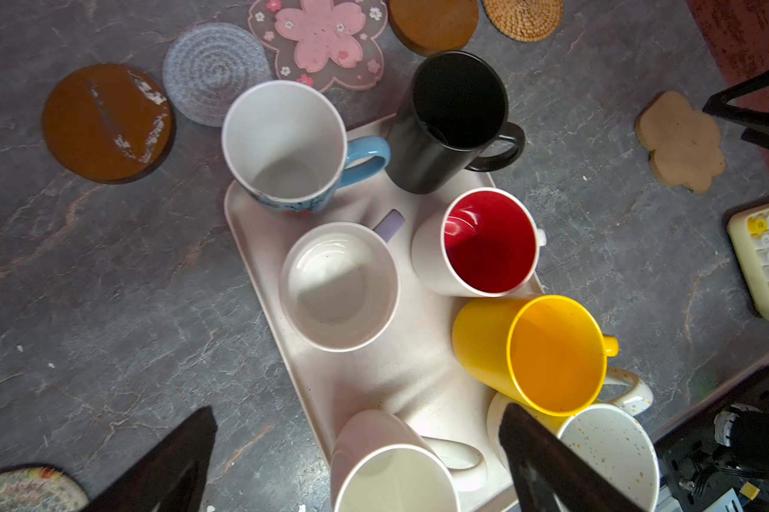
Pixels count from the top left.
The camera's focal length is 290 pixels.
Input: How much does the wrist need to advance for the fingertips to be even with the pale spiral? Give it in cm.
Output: 28.2 cm
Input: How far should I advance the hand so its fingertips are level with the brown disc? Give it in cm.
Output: 23.4 cm
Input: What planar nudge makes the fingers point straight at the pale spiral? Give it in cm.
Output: 14.5 cm to the left; 11.0 cm up
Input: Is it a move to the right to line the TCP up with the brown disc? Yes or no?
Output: no
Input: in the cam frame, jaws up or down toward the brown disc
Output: up
